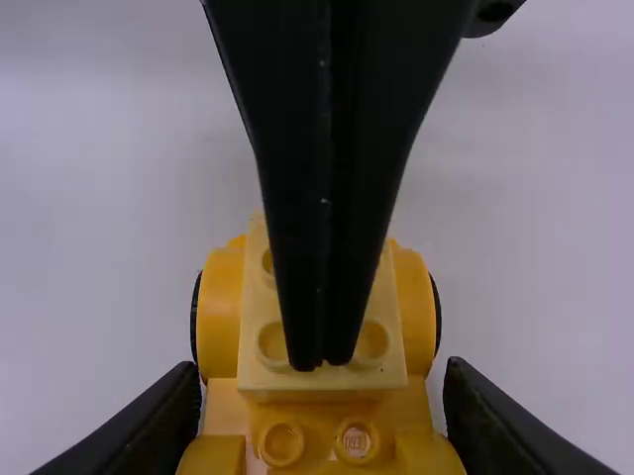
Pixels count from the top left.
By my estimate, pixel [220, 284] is 8.7 cm from the camera.
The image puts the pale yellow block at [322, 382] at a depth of 7.2 cm.
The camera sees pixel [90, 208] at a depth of 14.0 cm.
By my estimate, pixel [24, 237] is 13.1 cm from the camera.
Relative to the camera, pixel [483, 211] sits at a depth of 14.4 cm.
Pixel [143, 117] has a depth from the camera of 16.8 cm.
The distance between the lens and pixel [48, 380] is 10.6 cm.
